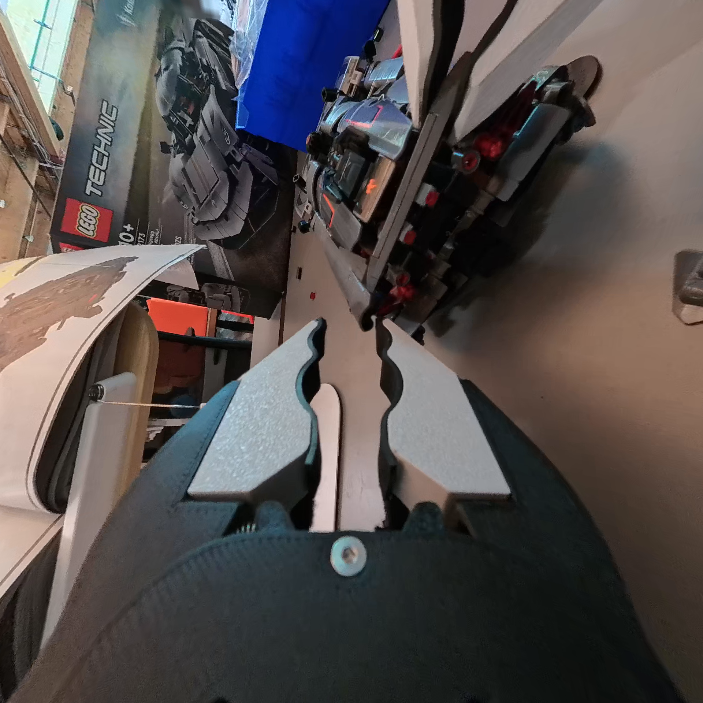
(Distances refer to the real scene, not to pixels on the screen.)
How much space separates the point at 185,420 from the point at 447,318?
116.7 cm

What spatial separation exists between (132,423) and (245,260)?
0.909ft

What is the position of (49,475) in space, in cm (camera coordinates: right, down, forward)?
(-18.9, 7.8, 18.5)

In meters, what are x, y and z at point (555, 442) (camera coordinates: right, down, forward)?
(0.086, 0.038, 0.124)

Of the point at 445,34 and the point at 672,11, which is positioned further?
the point at 672,11

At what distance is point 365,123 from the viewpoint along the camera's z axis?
13.7 cm

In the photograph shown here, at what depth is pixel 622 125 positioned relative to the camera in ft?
0.388

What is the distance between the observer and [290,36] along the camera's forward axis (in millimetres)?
297

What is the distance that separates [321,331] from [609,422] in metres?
0.115

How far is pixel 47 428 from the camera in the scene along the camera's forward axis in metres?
0.176

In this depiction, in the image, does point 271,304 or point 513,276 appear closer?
point 513,276

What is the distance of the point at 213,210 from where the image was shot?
1.321 ft

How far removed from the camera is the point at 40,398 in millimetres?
185

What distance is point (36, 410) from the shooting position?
7.20 inches

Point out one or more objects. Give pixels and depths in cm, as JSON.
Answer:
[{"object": "box", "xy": [159, 152], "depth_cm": 37.3}, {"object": "lego car", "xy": [418, 182], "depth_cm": 10.3}, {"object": "blue bin", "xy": [304, 64], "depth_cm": 32.1}, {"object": "table", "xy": [608, 418], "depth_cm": 11.1}]

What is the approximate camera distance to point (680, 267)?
0.097 m

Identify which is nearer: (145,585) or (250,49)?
(145,585)

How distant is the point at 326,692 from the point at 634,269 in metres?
0.150
